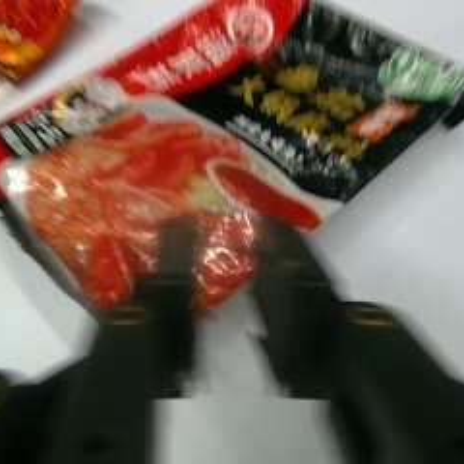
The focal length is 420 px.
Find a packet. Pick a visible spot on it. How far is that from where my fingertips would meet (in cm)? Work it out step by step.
Where the fingertips would meet: at (215, 256), depth ≈ 11.2 cm
Packet: at (269, 78), depth ≈ 21.6 cm
Forward = object depth − fingertip depth = 21.6 − 11.2 = 10.4 cm
Right of the fingertips ≈ 3.6 cm
Down from the fingertips ≈ -8.5 cm
Straight-line distance = √(forward² + right² + down²) = √(10.4² + 3.6² + (-8.5)²) = 13.9 cm
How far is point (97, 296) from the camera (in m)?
0.145
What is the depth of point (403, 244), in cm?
18.0
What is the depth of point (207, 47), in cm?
23.2
